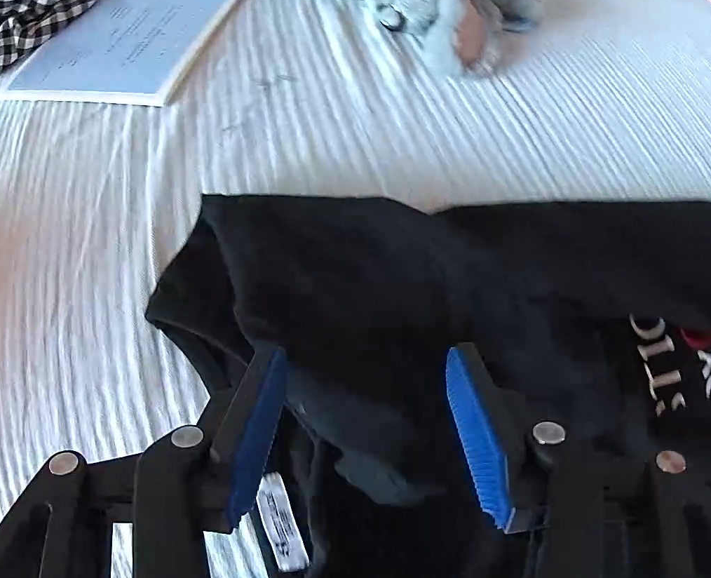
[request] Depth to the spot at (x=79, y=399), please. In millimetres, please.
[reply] 172 mm
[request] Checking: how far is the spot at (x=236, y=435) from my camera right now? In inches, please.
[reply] 3 in
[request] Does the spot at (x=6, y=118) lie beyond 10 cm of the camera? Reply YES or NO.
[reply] YES
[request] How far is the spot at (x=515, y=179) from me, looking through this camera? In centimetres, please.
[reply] 23 cm
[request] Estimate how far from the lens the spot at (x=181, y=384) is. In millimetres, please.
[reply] 179 mm
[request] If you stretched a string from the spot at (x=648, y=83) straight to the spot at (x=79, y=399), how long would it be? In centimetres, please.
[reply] 46 cm
